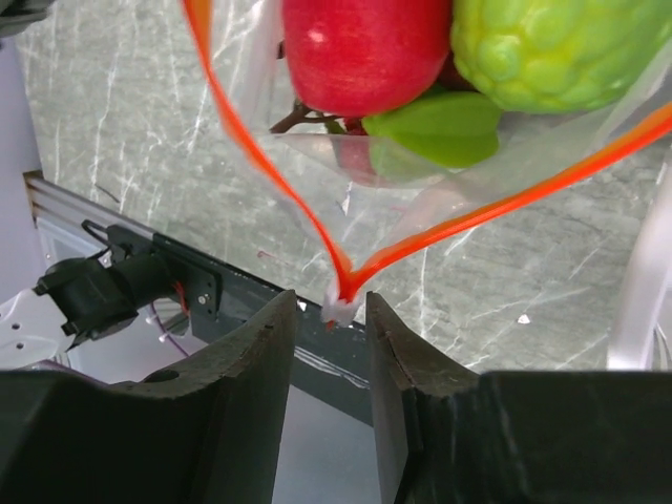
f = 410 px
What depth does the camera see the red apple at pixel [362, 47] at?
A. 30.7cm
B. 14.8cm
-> B. 14.8cm
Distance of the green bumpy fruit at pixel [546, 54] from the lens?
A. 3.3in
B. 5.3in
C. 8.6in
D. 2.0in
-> B. 5.3in
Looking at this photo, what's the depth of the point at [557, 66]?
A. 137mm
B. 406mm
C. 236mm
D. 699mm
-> A. 137mm
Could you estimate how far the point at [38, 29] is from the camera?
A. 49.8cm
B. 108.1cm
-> A. 49.8cm
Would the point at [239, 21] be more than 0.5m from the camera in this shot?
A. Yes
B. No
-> B. No
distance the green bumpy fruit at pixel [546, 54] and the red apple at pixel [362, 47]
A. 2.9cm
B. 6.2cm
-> B. 6.2cm
